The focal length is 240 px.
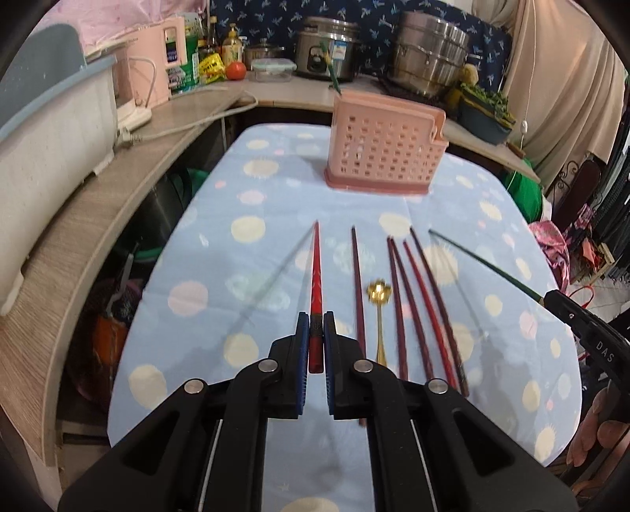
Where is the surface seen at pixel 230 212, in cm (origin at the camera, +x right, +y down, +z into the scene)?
(-11.8, -5.9, 31.7)

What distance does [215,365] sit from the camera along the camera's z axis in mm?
198

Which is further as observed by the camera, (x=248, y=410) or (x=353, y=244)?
(x=353, y=244)

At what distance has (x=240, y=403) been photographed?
0.054m

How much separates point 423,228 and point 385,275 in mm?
116

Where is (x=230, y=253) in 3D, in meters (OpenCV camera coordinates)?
(-0.101, -0.003, 0.277)

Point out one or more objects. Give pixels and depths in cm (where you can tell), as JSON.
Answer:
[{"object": "gold flower-shaped spoon", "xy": [380, 311], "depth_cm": 25.1}, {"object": "white bin", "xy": [43, 130]}, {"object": "wooden counter", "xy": [79, 221]}, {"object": "pink perforated utensil basket", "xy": [384, 152], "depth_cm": 32.4}, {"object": "bright red chopstick", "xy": [316, 276]}, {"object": "light blue spotted cloth", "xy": [252, 244], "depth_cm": 28.8}]

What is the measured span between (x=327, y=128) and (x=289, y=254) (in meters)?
0.391

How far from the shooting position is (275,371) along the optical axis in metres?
0.070

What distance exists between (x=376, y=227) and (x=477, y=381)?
9.59 inches

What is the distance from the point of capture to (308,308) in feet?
0.808

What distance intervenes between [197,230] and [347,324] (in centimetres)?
22.0

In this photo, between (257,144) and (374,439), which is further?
(257,144)

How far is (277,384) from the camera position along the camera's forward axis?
0.225 feet

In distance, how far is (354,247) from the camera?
0.301 metres

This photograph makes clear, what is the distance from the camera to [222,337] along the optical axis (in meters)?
0.216

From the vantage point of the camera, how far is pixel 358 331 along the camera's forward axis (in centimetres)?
23.5

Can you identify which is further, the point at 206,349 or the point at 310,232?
the point at 310,232
